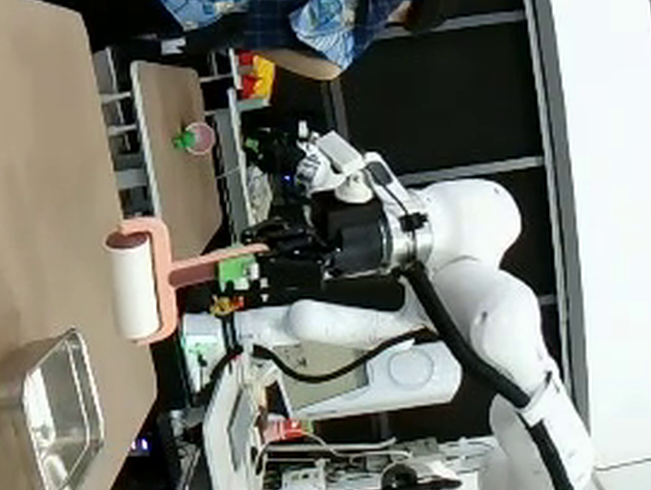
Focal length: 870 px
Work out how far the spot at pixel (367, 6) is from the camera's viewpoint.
That's 1.99 m.

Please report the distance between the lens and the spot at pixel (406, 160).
4.98 m.

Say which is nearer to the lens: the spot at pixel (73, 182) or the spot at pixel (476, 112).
The spot at pixel (73, 182) is nearer.

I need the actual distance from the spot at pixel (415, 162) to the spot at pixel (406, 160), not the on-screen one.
Straight line: 0.06 m.

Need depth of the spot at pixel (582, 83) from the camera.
That's 4.63 m.

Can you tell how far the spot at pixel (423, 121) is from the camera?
The spot at pixel (423, 121) sits about 4.92 m away.

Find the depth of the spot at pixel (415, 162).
Around 4.99 m.

